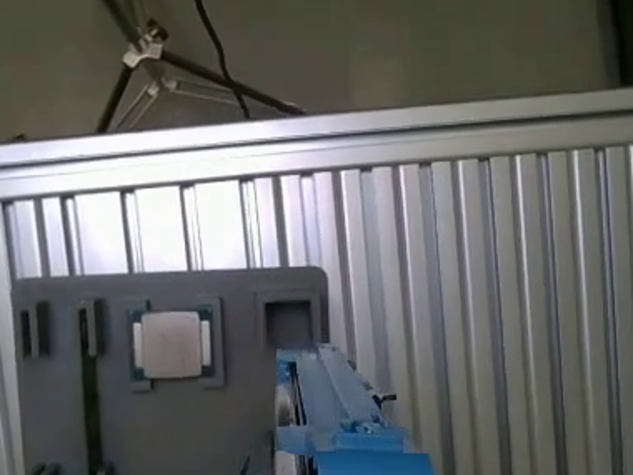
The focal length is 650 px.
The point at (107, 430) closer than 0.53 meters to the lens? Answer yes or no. Yes
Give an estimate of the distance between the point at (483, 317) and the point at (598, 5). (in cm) 105.2 centimeters
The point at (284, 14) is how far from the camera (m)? 1.227 meters
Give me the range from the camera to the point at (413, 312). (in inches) 17.5 inches
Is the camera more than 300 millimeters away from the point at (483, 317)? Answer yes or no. Yes
